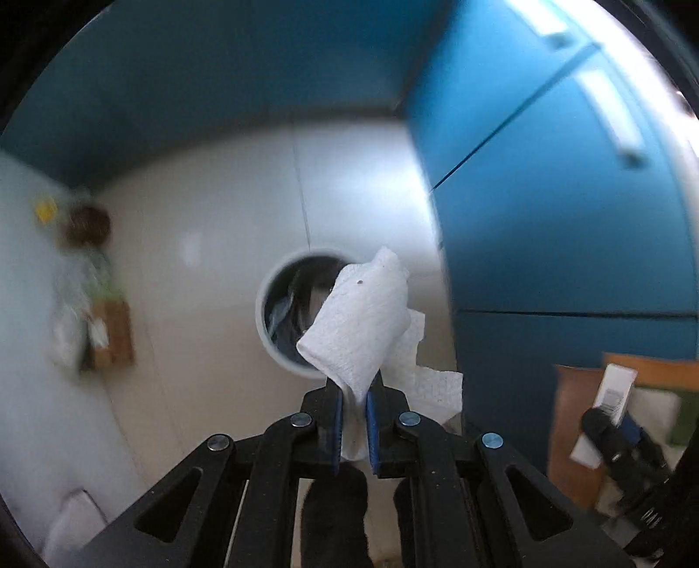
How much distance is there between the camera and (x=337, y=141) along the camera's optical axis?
2.549 feet

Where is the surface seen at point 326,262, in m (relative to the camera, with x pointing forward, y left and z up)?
(0.531, 0.051, 0.069)

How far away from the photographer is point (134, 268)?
0.68 m

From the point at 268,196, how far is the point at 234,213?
0.12m

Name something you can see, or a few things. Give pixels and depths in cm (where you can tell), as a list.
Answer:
- round bin (280, 315): 51.6 cm
- crumpled paper towel (358, 319)
- pale floor (197, 350): 70.7 cm

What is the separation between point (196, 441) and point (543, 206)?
1088 mm

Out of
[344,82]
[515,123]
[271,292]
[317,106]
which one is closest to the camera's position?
[515,123]

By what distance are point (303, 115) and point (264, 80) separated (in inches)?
8.87

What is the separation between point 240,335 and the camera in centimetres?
72.6

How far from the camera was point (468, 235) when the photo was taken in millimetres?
543

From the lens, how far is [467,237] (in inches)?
21.74

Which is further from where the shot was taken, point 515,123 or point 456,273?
point 456,273

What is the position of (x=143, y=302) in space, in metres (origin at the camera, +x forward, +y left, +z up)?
(0.686, 0.685, -0.019)

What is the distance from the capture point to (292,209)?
2.477 ft

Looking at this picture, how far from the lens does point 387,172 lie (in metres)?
0.79

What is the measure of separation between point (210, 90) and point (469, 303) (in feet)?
2.82

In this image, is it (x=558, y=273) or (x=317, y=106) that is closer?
(x=558, y=273)

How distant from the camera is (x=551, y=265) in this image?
1.038ft
